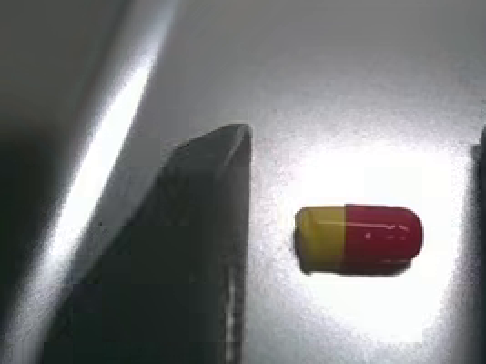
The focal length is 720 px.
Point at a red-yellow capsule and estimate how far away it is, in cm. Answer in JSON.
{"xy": [352, 239], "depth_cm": 9.2}
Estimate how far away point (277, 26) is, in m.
0.113
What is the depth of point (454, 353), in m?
0.090
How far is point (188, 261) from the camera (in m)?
0.066
